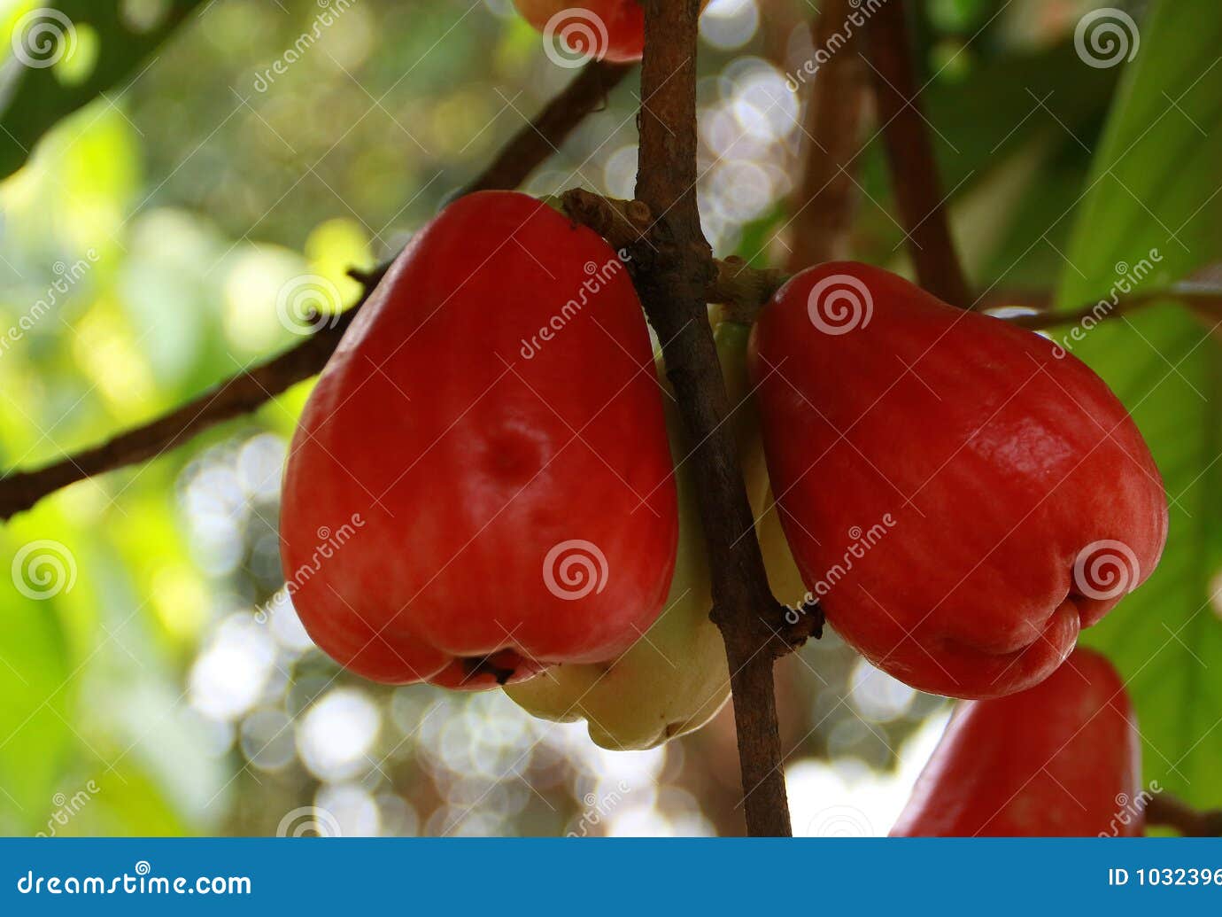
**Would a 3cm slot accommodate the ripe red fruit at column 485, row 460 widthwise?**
no

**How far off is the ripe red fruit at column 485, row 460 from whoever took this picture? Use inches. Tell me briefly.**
The ripe red fruit at column 485, row 460 has a depth from the camera of 10.4in.

